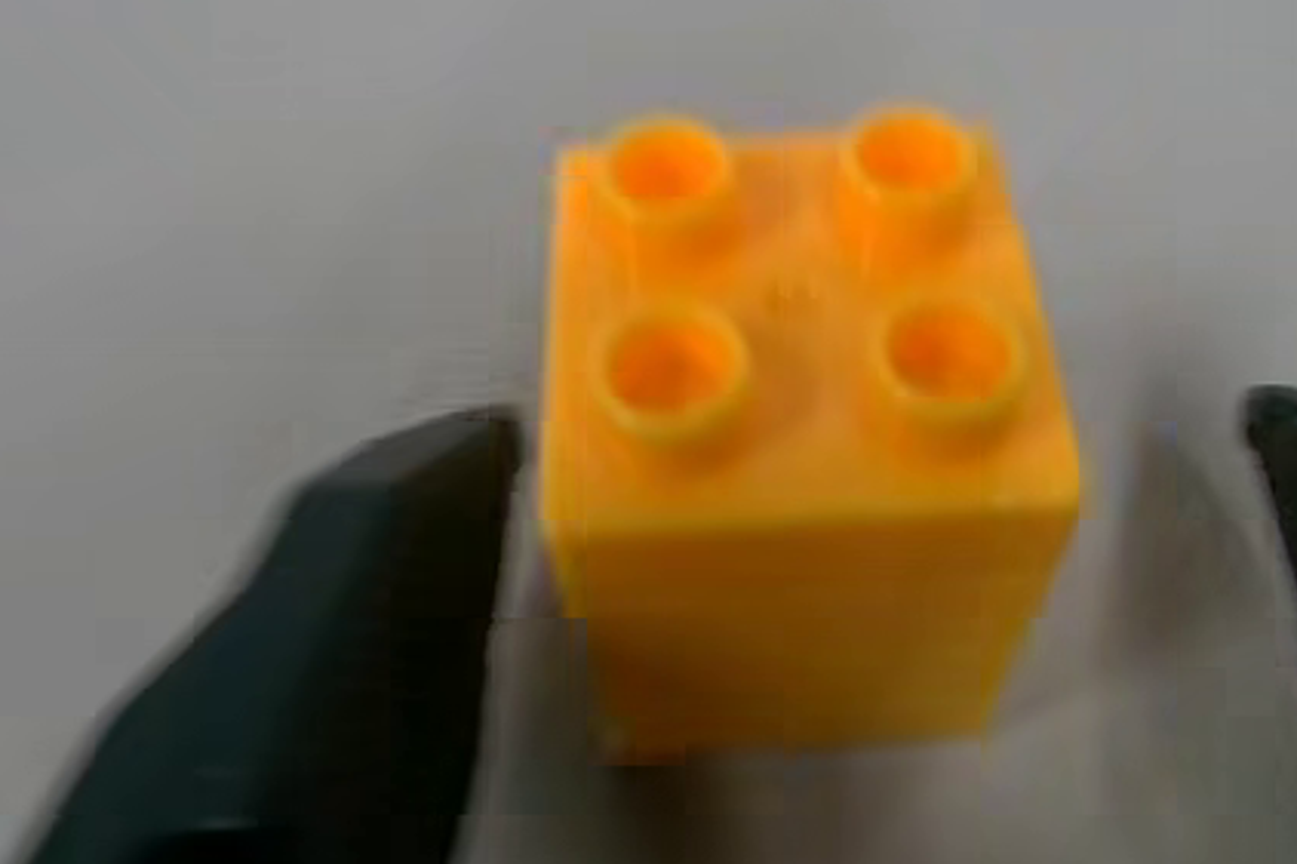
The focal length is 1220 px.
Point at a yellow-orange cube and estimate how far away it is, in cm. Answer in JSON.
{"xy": [816, 478], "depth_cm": 7.5}
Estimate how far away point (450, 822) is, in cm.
7.9
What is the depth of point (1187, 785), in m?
0.10
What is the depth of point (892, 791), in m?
0.10
